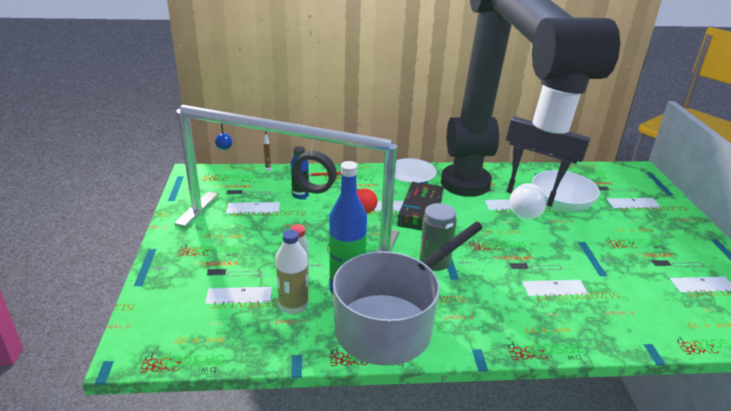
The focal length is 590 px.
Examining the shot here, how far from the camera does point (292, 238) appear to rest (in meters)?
1.11

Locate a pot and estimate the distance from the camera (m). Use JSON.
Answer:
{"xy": [389, 298], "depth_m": 1.237}

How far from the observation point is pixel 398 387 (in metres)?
1.95

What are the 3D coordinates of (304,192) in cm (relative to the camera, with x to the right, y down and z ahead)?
(-16.2, -3.4, 156.1)

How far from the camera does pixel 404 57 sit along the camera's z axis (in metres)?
1.82

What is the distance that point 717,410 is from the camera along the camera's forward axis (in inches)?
60.05

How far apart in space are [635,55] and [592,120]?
0.24m

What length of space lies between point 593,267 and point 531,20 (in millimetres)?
588

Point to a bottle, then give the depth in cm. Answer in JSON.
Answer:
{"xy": [346, 223], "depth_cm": 113.6}

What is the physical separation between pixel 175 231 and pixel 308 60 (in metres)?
0.70

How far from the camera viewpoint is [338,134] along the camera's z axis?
1250 millimetres

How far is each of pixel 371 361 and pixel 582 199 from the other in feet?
2.70

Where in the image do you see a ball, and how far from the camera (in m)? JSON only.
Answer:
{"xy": [223, 141], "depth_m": 1.345}

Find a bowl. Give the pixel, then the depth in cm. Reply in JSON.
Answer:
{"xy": [568, 191], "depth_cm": 162.4}

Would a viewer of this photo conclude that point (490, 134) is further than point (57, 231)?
No

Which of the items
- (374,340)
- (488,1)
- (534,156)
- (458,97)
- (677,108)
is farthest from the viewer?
(534,156)

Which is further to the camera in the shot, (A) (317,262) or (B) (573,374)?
(A) (317,262)

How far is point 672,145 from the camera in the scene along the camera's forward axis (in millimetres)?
1705

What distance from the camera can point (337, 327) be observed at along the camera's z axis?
1115 millimetres

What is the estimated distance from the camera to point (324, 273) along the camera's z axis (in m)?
1.31

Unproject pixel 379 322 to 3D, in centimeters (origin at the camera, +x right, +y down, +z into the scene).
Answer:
(2.5, 20.4, 102.6)
